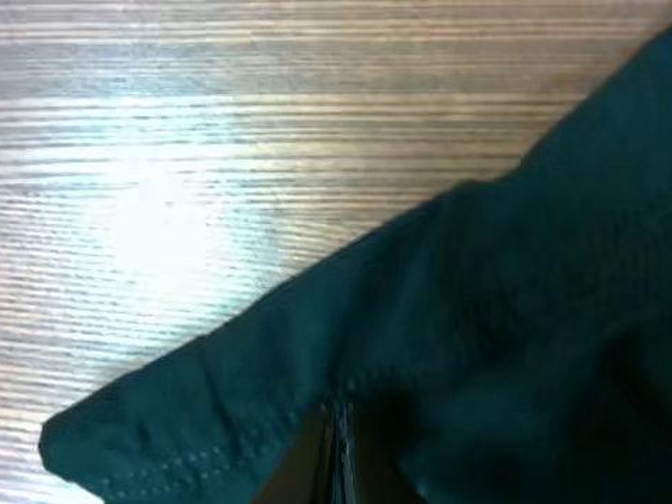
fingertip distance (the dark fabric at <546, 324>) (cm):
5.8
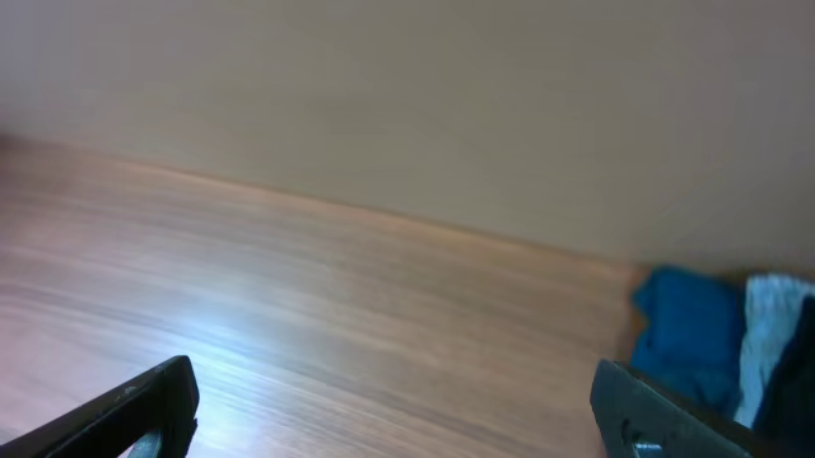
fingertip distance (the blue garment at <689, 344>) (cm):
40.3
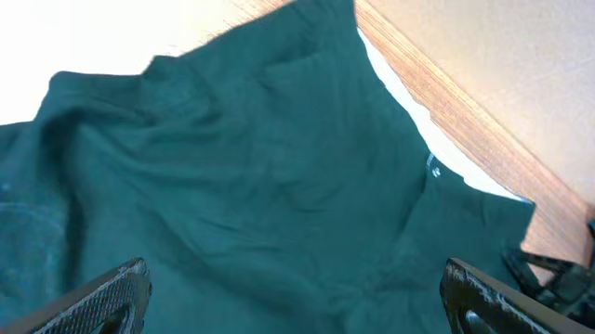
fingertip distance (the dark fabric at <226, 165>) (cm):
19.0
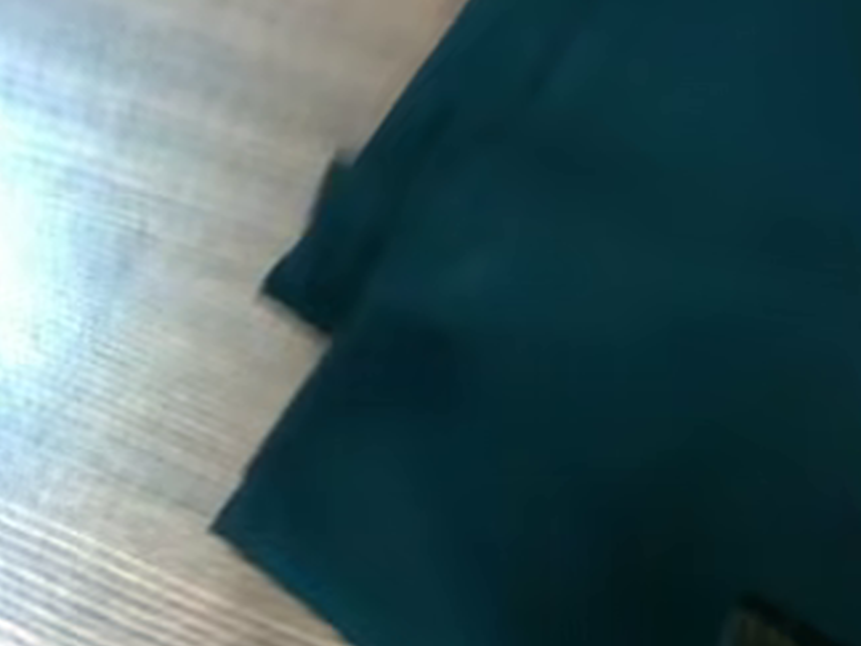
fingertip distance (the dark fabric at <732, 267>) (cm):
14.5
